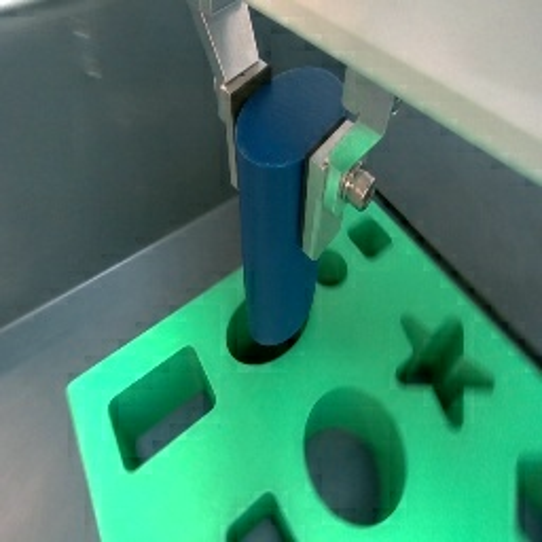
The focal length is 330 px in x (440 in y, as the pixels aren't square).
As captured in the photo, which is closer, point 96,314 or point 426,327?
point 426,327

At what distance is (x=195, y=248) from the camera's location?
302mm

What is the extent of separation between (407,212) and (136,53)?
0.829 ft

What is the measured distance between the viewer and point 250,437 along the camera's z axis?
0.174 m

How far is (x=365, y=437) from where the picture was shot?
21.1 centimetres

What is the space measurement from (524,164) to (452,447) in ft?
0.482

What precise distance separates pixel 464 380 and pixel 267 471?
0.431 feet

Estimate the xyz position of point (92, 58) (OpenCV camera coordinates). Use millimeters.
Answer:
(-120, -111, 227)

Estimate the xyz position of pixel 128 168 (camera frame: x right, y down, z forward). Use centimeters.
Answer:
(-11.2, -6.3, 26.8)

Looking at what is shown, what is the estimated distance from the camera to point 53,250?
26.1 centimetres

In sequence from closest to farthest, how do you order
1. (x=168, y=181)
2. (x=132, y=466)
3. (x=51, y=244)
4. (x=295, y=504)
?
(x=295, y=504) → (x=132, y=466) → (x=51, y=244) → (x=168, y=181)

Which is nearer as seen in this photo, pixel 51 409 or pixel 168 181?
pixel 51 409

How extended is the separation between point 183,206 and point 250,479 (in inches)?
7.95

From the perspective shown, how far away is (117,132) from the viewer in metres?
0.253

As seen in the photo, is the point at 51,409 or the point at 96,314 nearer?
the point at 51,409

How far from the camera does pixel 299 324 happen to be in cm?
17.6

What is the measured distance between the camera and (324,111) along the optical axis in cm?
12.4

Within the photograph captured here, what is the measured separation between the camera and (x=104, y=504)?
0.157m

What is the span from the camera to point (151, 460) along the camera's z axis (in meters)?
0.167

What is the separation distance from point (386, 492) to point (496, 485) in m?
0.056

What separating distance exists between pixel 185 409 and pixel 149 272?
105 millimetres

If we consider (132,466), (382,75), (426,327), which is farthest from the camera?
(426,327)

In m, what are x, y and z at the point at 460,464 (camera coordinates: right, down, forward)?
(0.100, 0.075, 0.168)
